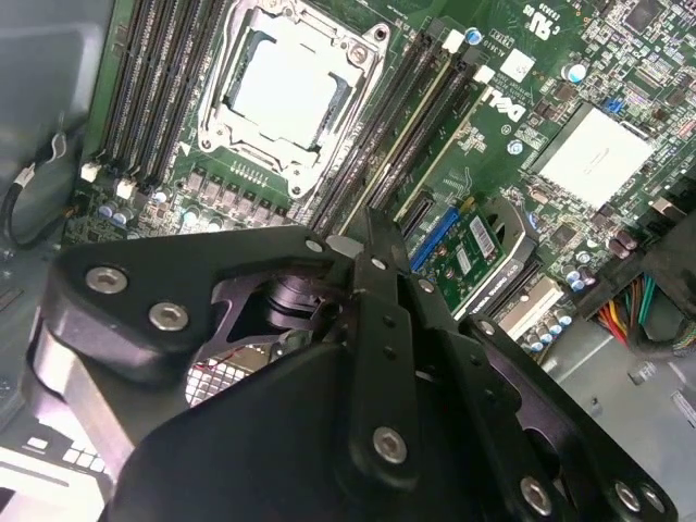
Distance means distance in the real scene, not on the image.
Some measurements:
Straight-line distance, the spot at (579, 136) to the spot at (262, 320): 195 millimeters.
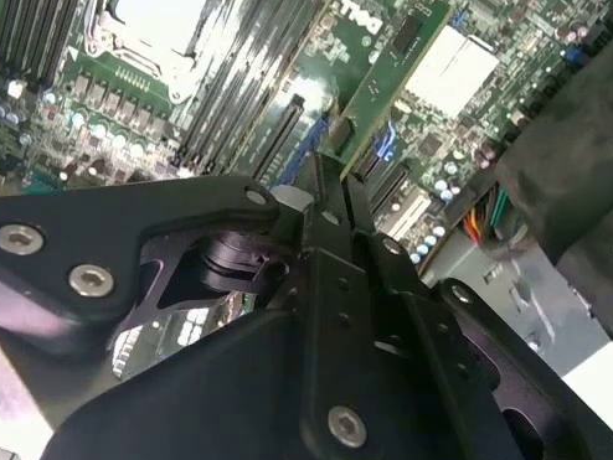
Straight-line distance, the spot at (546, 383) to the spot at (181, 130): 269 millimeters.
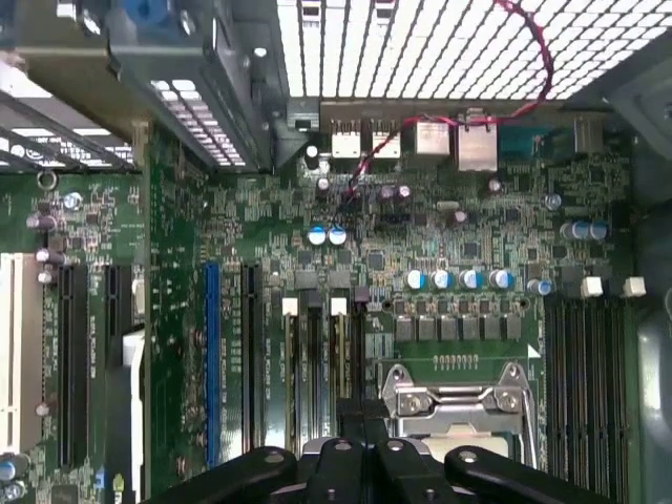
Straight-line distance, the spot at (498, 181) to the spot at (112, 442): 181 millimeters.
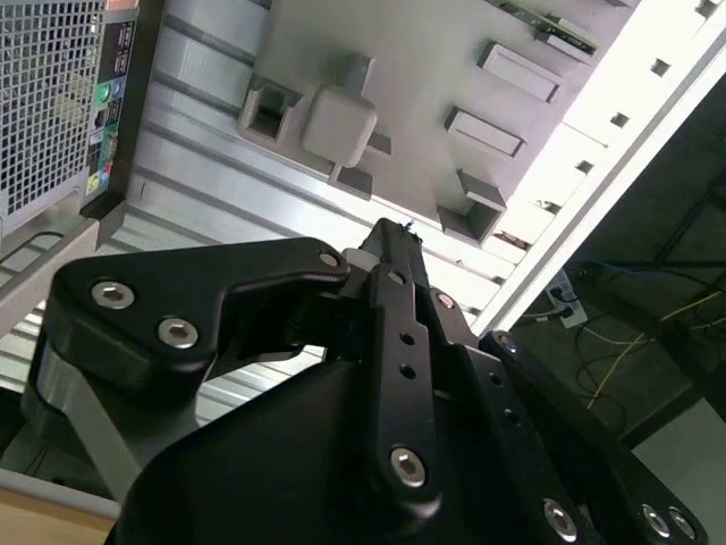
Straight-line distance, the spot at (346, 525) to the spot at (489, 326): 401 millimeters.
